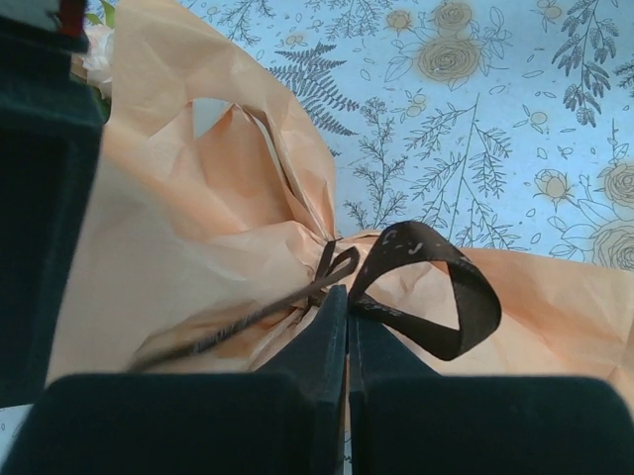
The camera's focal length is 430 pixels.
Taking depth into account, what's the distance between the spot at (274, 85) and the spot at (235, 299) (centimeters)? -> 12.4 cm
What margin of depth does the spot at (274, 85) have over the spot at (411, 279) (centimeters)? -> 5.8 cm
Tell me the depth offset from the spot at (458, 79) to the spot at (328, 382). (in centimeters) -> -20.4 cm
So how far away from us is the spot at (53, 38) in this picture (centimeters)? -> 7.6 cm
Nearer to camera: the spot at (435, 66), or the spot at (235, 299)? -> the spot at (235, 299)
